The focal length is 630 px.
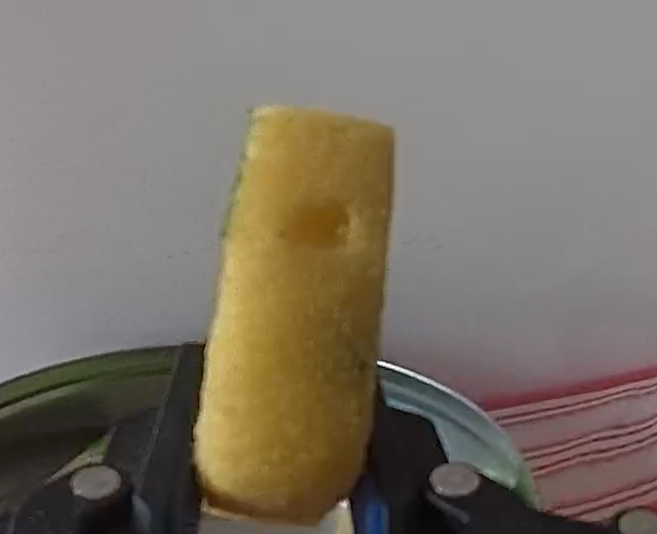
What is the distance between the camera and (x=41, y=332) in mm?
340

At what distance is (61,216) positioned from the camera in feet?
1.053

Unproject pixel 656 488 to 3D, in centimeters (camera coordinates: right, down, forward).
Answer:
(17.9, 12.4, 29.7)

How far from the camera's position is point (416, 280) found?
0.368m

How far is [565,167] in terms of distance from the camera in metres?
0.364

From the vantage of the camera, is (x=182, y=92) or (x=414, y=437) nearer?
(x=414, y=437)

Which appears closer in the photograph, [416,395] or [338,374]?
[338,374]

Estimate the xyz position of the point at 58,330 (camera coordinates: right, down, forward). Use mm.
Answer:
(-154, 39, 341)

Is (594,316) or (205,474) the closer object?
(205,474)

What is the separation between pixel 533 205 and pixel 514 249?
0.095 feet

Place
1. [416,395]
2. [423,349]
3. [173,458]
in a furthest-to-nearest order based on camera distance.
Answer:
[423,349] → [416,395] → [173,458]

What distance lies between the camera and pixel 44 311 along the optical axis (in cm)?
33.6

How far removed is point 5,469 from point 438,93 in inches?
11.85

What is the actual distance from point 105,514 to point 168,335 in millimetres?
284

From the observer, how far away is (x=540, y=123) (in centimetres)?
35.2

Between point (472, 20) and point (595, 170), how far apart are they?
0.124 metres

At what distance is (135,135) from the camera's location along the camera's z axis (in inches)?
12.36

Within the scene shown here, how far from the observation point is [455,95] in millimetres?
337

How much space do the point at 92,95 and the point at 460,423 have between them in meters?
0.242

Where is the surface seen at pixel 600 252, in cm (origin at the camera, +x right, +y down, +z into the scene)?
(17.8, -0.6, 38.8)

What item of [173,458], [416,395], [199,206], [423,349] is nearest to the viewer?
[173,458]

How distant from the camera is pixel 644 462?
0.322 metres

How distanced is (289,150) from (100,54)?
249mm
